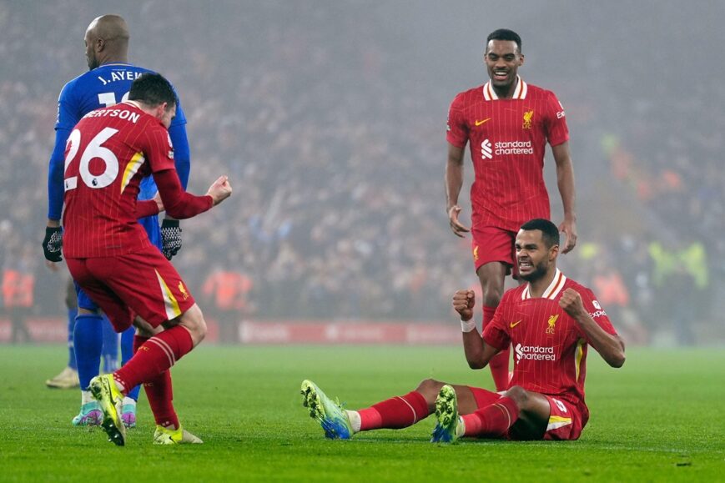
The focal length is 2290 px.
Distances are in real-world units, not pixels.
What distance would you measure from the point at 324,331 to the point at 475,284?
12.3 feet

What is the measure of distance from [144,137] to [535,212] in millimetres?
4890

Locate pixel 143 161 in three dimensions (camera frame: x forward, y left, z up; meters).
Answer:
(10.44, 1.00, 0.37)

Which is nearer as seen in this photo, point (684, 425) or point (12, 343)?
point (684, 425)

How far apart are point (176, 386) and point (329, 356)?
1675cm

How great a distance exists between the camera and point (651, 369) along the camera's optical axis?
112 ft

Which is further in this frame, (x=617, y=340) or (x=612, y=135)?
(x=612, y=135)

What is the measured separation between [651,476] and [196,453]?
7.17ft

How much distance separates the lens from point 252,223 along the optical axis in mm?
54094

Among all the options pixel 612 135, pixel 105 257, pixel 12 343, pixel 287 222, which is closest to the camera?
pixel 105 257

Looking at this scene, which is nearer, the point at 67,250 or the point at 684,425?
the point at 67,250

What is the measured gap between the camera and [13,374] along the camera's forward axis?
83.9 ft

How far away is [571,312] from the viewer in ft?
36.0

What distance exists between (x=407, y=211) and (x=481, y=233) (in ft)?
138

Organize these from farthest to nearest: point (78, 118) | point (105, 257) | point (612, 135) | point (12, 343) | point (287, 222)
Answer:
point (612, 135)
point (287, 222)
point (12, 343)
point (78, 118)
point (105, 257)

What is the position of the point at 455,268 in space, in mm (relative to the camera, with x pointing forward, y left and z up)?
(54844, -2242, -641)

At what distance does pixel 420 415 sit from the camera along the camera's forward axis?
11352 mm

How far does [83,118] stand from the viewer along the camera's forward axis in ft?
35.3

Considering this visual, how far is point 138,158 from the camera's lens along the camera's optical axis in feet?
34.1

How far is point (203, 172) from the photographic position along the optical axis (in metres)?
55.3

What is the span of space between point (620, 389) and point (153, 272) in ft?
47.7

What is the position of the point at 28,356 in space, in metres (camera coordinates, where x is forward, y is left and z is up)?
(35.34, 5.16, -1.78)

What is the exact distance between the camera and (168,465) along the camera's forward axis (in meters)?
8.72
